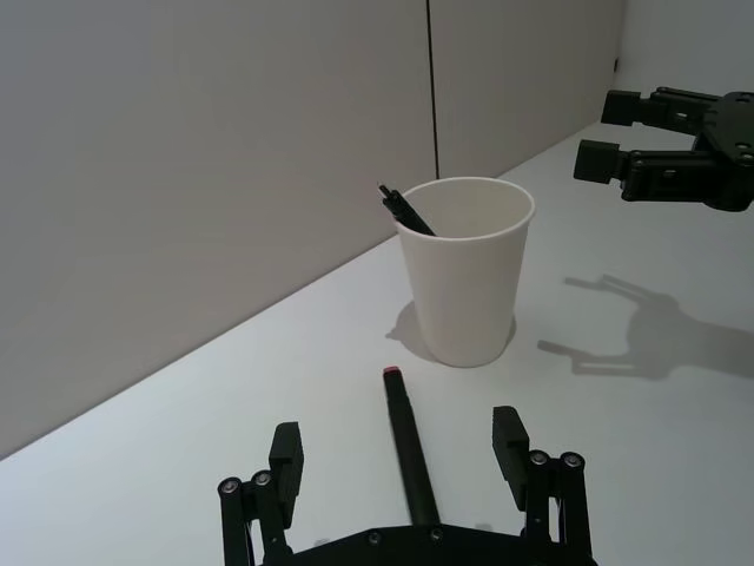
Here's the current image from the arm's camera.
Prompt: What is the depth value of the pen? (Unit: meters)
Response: The depth is 0.265 m.

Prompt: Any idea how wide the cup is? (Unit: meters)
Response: I'd say 0.073 m.

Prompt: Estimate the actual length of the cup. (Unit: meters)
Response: Roughly 0.127 m.

